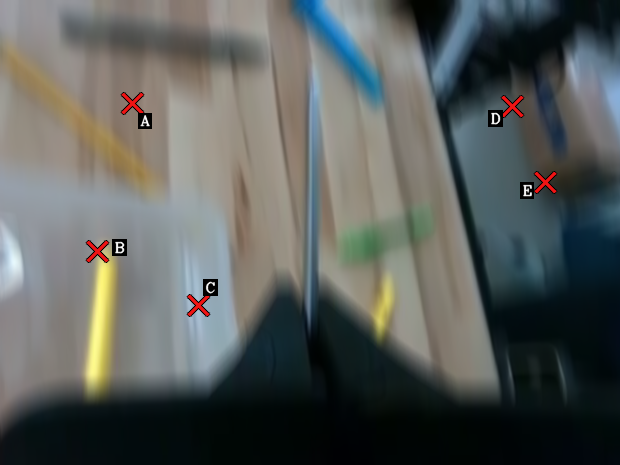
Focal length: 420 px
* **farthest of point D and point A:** Point D.
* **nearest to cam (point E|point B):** Point B.
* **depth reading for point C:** 0.24 m.
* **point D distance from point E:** 0.60 m.
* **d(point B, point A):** 0.10 m.
